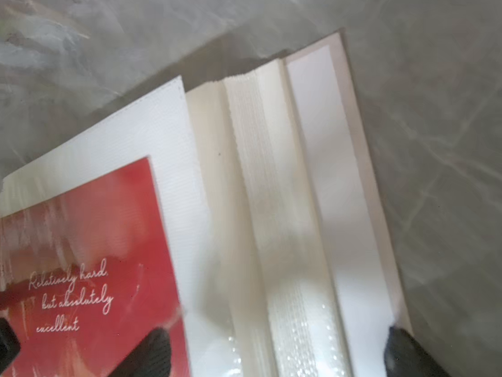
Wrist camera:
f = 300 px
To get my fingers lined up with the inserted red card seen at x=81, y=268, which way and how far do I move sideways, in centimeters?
9.2 cm left
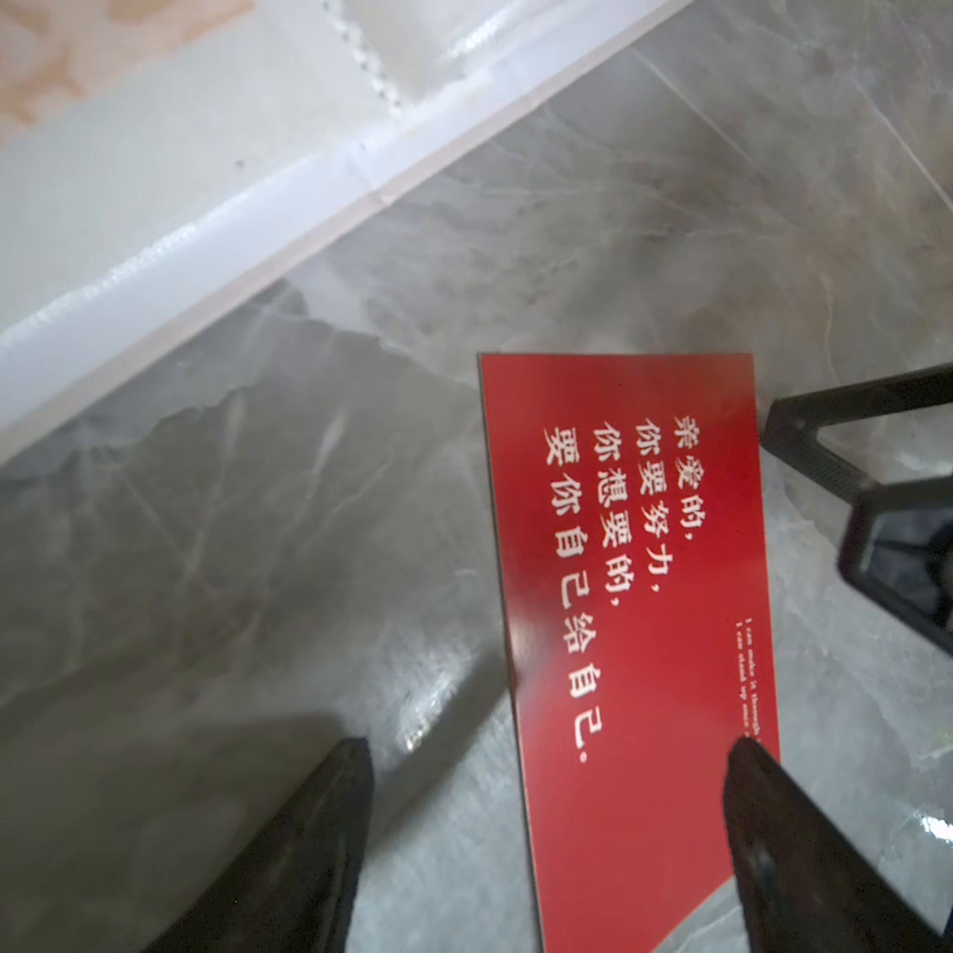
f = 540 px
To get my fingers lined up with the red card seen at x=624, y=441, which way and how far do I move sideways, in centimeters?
2.1 cm right
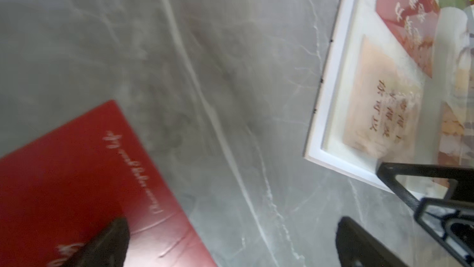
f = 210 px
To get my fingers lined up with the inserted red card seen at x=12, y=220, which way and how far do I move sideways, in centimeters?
8.0 cm left
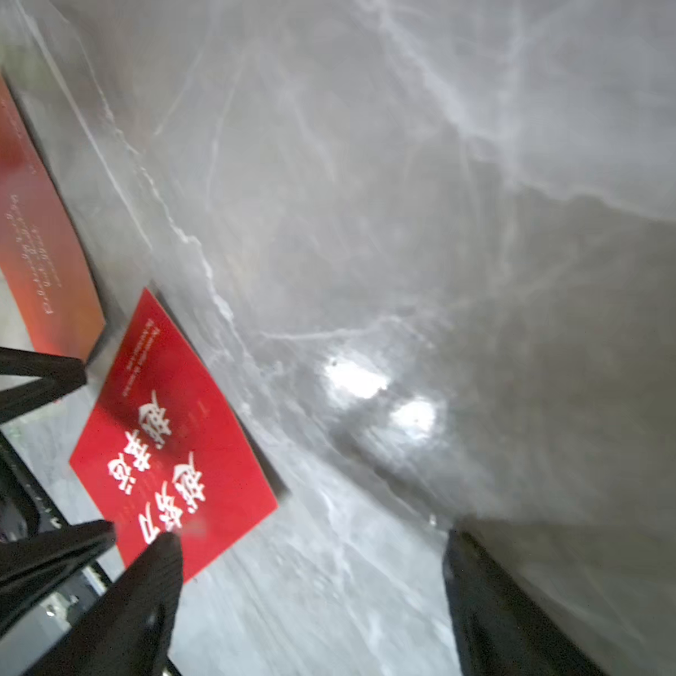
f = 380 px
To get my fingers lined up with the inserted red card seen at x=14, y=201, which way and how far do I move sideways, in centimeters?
16.7 cm left
